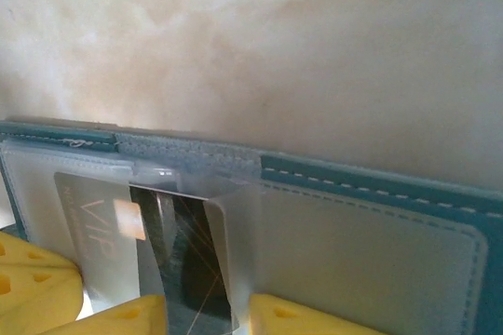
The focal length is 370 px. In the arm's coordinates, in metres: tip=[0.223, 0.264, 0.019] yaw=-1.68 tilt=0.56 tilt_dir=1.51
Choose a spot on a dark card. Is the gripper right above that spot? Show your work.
Dark card: at (186, 253)
Going straight down, the gripper lands at: (208, 310)
Offset right in the picture ≈ -0.007 m
Offset up in the picture ≈ 0.015 m
Picture right, in the arm's axes = (cos(yaw), sin(yaw)) = (cos(-1.68), sin(-1.68)) = (-0.109, -0.994)
Picture up, in the arm's axes = (-sin(yaw), cos(yaw)) = (0.994, -0.109)
Move = offset right × picture right + offset up × picture up = -0.007 × (-0.109, -0.994) + 0.015 × (0.994, -0.109) = (0.016, 0.005) m
New position = tip + move = (0.223, 0.264) + (0.016, 0.005) = (0.239, 0.269) m
Distance to move = √(0.016² + 0.005²) = 0.017 m
Lined up (within 0.02 m)? 0.017 < 0.02, so yes
